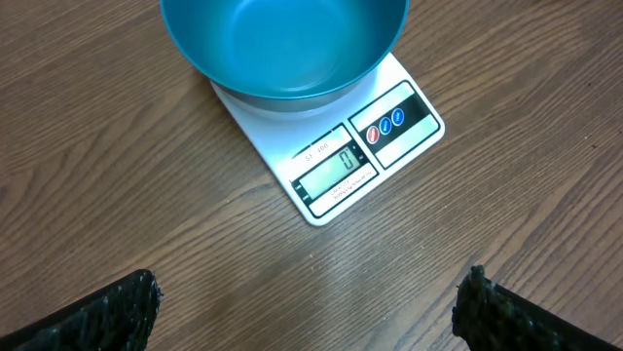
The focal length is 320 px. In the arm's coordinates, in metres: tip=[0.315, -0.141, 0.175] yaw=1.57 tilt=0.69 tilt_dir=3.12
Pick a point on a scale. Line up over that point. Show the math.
Scale: pixel (334, 147)
Where the gripper would land: (307, 264)
Gap right in the image ≈ 0.022 m
Gap up in the image ≈ 0.098 m
Image right, in the arm's axes = (cos(yaw), sin(yaw)) = (cos(1.57), sin(1.57)) = (0.001, 1.000)
Image up, in the arm's axes = (-sin(yaw), cos(yaw)) = (-1.000, 0.001)
Move = gap right × image right + gap up × image up = 0.022 × (0.001, 1.000) + 0.098 × (-1.000, 0.001) = (-0.098, 0.022) m
Goal = tip + move = (0.315, -0.141) + (-0.098, 0.022) = (0.217, -0.119) m
Length of the move = √((-0.098)² + 0.022²) = 0.100 m
Lined up already (within 0.02 m)? 0.100 ≥ 0.02, so no
